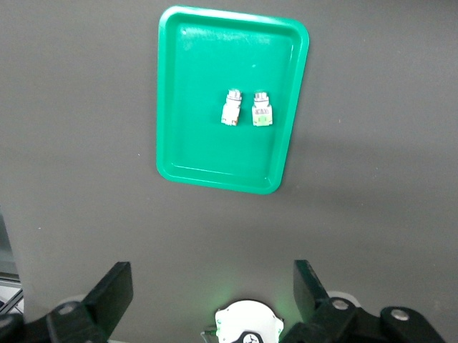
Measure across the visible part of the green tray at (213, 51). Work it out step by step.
Actual size ≈ 26.3 cm
Edge pixels: (157, 92), (295, 109)
Size in pixels = sqrt((295 - 157)^2 + (109 - 92)^2) = 139 px
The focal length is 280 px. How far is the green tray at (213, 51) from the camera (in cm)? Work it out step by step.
Distance from the camera = focal length * actual size / size in pixels = 280 * 26.3 / 139 = 53.0 cm
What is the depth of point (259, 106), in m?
0.52
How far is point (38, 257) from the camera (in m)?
0.76
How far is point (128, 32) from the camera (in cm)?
51.8
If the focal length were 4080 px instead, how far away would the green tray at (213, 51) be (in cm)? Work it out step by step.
Distance from the camera = focal length * actual size / size in pixels = 4080 * 26.3 / 139 = 772.0 cm
